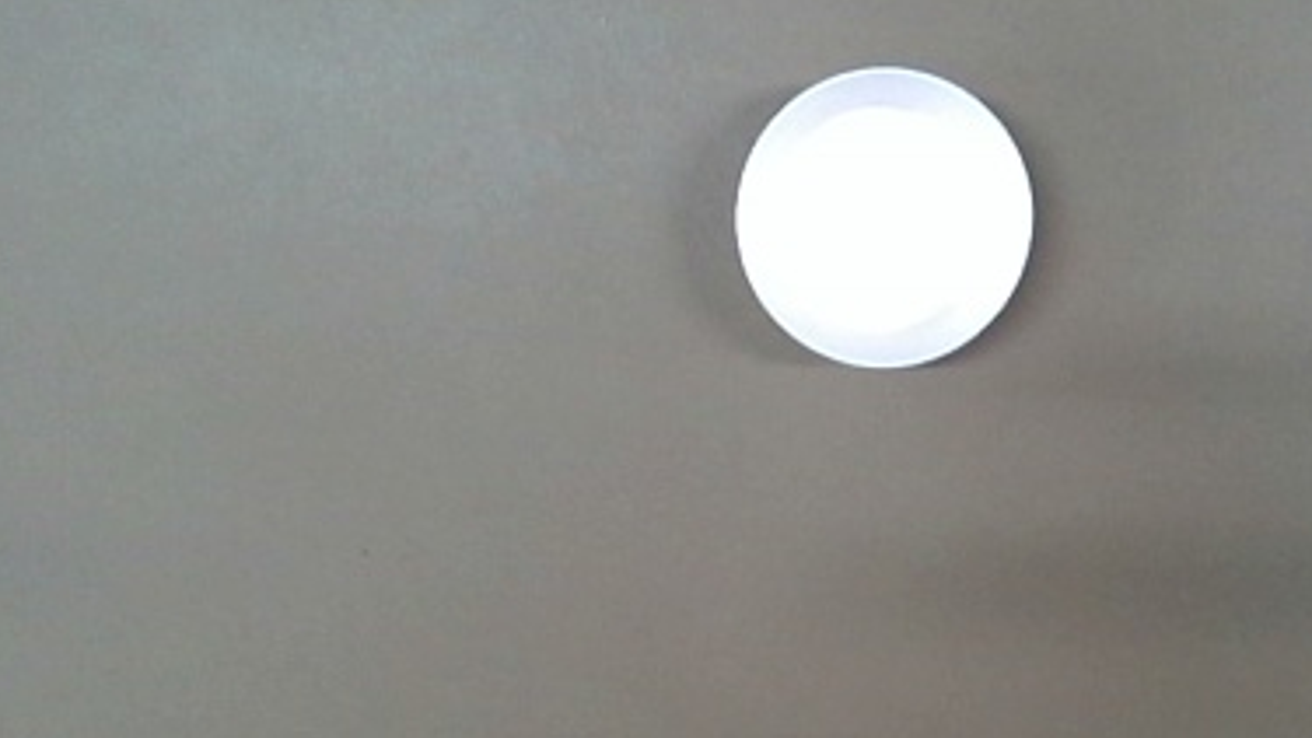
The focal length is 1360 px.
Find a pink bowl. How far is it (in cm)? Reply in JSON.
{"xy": [883, 215], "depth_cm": 58.5}
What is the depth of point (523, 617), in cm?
62.0
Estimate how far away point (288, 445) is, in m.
0.603
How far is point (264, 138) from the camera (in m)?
0.578
